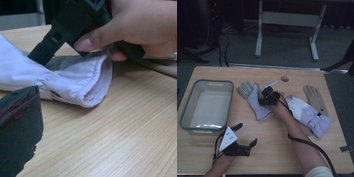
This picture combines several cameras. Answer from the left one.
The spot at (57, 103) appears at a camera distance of 0.234 meters.
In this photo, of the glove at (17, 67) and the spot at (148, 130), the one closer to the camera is the spot at (148, 130).
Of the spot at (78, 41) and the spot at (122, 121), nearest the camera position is the spot at (122, 121).
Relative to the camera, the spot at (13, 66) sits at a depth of 0.246 meters.
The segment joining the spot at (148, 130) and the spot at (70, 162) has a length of 0.080 meters.
